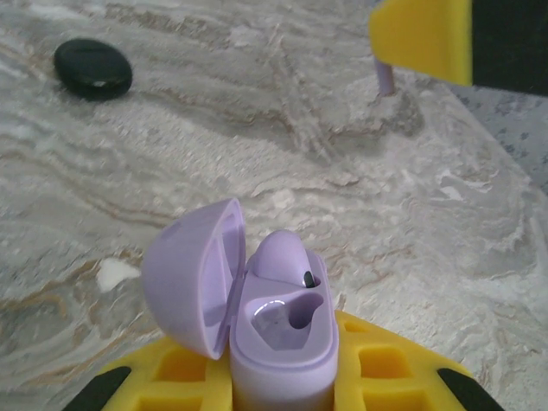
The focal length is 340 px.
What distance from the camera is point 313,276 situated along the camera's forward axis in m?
0.080

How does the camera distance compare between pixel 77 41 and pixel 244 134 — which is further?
pixel 244 134

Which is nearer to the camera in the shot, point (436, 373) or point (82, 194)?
point (436, 373)

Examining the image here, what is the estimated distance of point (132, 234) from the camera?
202mm

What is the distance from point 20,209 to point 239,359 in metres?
0.183

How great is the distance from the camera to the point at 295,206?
10.71 inches

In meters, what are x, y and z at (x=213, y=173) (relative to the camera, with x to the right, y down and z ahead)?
(-0.045, -0.024, 0.252)

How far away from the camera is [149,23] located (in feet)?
1.009

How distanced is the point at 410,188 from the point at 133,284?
28.8 cm

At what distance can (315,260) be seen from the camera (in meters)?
0.085

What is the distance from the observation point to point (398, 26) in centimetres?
10.7

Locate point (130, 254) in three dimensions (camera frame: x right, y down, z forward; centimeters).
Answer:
(-8.3, 2.8, 19.6)

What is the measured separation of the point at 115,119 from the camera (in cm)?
23.8

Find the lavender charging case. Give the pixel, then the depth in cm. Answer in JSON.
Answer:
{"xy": [282, 339], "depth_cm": 6.6}

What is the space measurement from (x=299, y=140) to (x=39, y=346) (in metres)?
0.243

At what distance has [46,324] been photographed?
161 mm

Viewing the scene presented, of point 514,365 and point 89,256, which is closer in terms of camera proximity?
point 89,256

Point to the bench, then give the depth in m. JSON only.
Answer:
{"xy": [256, 144], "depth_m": 0.288}

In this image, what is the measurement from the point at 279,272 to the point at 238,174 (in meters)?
0.192
